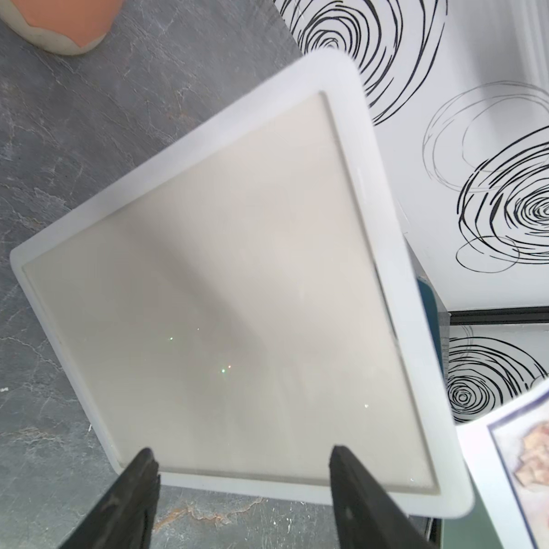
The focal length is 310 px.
Prompt: Would a small pan to the right move the orange mug closer to the edge of the picture?
Response: yes

Prompt: Which side of the orange mug is its near side to the gripper, right or left, as the camera sees it?
Response: right

